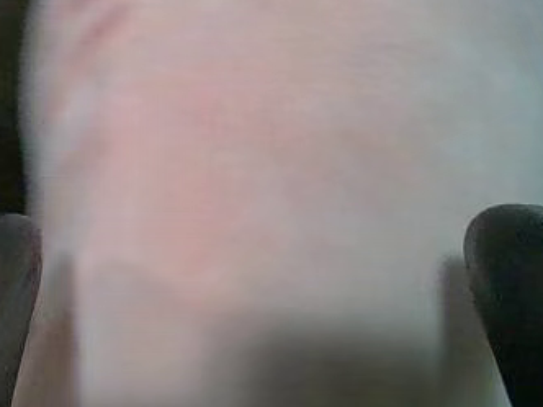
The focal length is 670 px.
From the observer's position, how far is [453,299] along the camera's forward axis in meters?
0.124

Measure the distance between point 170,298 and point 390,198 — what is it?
44 mm

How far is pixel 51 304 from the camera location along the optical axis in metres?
0.115

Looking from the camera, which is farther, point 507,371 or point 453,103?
point 453,103

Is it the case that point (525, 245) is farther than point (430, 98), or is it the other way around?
point (430, 98)

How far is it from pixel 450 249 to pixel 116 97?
69mm

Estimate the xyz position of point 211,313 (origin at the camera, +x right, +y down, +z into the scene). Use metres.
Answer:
(-0.010, 0.018, 0.108)

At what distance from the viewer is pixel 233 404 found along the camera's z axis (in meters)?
0.105

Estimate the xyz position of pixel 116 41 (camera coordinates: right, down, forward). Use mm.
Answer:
(-32, -33, 133)

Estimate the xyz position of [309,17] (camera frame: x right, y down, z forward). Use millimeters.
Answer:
(7, -38, 136)

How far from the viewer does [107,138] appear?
0.411 feet

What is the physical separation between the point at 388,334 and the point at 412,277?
0.038 feet

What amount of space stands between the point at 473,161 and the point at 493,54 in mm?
29

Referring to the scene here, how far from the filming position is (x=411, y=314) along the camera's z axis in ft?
0.393

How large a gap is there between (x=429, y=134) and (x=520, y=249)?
45 millimetres

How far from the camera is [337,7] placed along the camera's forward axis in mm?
138

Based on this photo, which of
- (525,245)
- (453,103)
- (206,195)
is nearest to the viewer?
(525,245)

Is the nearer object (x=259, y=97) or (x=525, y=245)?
(x=525, y=245)

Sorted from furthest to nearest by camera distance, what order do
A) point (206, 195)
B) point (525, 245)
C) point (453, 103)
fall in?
point (453, 103), point (206, 195), point (525, 245)

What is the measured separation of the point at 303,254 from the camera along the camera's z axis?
117mm

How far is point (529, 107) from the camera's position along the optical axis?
0.506ft

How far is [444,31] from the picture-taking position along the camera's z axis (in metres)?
0.143

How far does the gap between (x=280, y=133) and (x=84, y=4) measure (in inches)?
2.14
